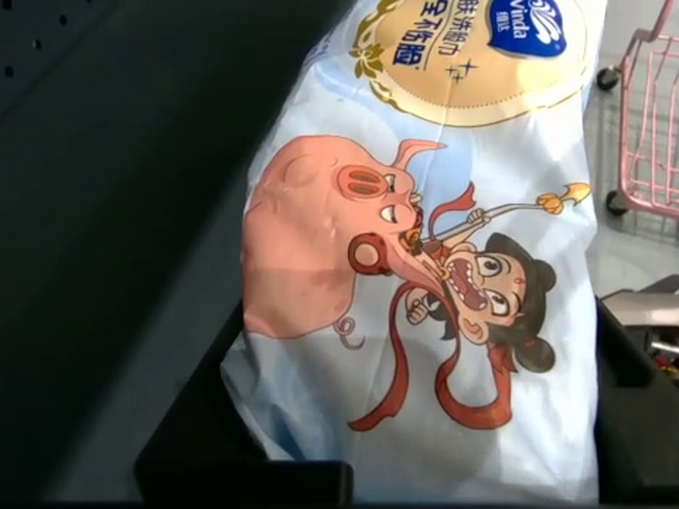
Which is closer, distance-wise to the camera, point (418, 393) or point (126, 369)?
point (418, 393)

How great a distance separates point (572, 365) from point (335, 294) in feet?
0.144

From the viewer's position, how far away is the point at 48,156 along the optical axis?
0.271m

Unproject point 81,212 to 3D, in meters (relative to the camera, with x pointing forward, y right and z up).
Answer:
(0.249, -0.130, 0.021)

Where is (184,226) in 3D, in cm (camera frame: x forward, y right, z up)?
(23.7, -7.5, 1.3)

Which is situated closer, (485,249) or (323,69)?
(485,249)

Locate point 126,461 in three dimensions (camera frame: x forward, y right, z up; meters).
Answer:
(0.181, -0.079, -0.078)

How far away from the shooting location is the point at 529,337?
0.262 feet

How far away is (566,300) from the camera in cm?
8.4

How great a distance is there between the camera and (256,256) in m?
0.097

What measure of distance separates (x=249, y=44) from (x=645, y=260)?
1234 mm

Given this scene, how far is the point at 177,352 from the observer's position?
20.1 cm

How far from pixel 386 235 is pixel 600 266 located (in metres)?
1.266

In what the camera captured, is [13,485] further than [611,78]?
No

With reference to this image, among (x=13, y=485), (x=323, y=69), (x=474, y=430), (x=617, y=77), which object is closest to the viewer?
(x=474, y=430)

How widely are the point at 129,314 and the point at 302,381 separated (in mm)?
159

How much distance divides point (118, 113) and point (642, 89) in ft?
5.526

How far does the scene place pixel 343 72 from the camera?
123mm

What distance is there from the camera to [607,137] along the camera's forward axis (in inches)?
55.59

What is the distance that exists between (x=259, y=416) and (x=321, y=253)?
0.106 ft

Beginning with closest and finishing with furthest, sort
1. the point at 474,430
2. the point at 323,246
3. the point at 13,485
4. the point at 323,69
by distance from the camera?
the point at 474,430
the point at 323,246
the point at 323,69
the point at 13,485

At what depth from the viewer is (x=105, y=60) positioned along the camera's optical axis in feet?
1.012

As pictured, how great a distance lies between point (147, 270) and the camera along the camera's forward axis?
0.227m
